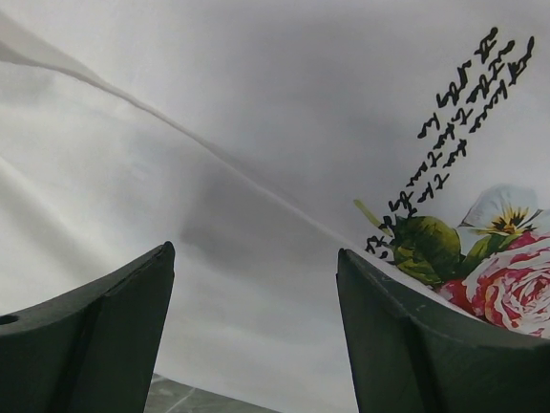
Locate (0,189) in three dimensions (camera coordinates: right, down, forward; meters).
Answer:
(-0.117, -0.007, 0.156)

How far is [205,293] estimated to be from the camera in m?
0.189

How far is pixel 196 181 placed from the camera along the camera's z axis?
16.0 centimetres

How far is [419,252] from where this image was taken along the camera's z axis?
7.21 inches

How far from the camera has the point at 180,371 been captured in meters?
0.214

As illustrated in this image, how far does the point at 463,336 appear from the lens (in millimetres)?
66

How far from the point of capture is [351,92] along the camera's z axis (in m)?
0.147

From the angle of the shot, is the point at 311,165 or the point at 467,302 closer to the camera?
the point at 311,165

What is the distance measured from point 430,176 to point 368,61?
0.191 ft

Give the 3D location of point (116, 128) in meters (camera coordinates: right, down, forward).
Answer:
(-0.063, -0.031, 0.148)

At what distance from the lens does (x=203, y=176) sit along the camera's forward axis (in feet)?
0.523

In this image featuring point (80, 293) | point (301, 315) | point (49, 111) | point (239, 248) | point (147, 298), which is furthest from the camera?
point (301, 315)

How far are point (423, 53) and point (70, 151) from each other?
5.70 inches

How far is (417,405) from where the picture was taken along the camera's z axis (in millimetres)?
69

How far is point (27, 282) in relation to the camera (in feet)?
0.587

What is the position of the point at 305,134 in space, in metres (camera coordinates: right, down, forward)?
(0.012, -0.030, 0.154)

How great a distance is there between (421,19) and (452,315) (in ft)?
0.352

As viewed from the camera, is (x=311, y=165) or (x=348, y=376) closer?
(x=311, y=165)

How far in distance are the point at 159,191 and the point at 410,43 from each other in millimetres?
116

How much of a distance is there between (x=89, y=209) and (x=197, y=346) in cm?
9.5

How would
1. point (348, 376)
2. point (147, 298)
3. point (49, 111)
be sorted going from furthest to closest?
point (348, 376), point (49, 111), point (147, 298)

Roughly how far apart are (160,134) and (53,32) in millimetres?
50
